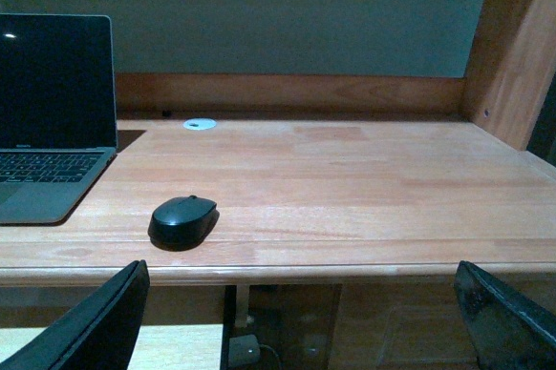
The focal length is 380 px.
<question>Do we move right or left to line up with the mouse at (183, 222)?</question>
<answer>Left, no doubt.</answer>
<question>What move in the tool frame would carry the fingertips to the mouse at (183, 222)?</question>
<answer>Move the gripper 8.5 cm left, 14.5 cm down and 22.7 cm forward.</answer>
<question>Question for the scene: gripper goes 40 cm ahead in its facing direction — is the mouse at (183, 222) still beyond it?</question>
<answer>no</answer>
